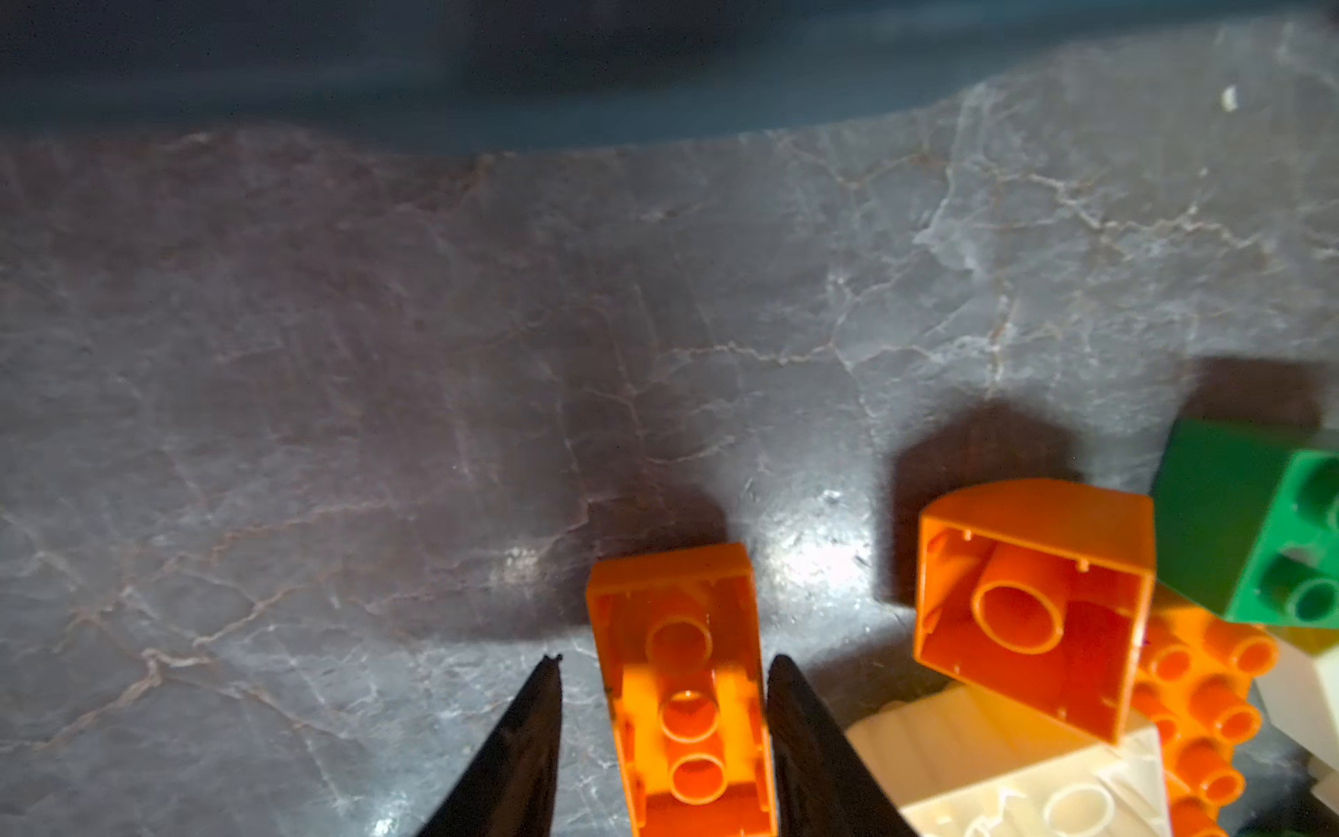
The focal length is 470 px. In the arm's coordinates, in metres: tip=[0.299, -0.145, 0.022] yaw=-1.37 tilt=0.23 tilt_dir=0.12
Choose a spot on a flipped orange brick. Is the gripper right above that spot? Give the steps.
Flipped orange brick: at (685, 695)
Going straight down, the gripper lands at: (664, 680)
Error right in the picture ≈ 0.004 m
Error up in the picture ≈ 0.003 m
Picture right, in the arm's axes = (cos(yaw), sin(yaw)) = (cos(-1.37), sin(-1.37)) = (0.199, -0.980)
Picture up, in the arm's axes = (-sin(yaw), cos(yaw)) = (0.980, 0.199)
Move = error right · picture right + error up · picture up = 0.004 · (0.199, -0.980) + 0.003 · (0.980, 0.199) = (0.004, -0.003) m
Target = tip + move = (0.299, -0.145) + (0.004, -0.003) = (0.303, -0.148) m
Length of the move = √(0.004² + (-0.003)²) = 0.005 m
Lined up (within 0.02 m)? 0.005 < 0.02, so yes
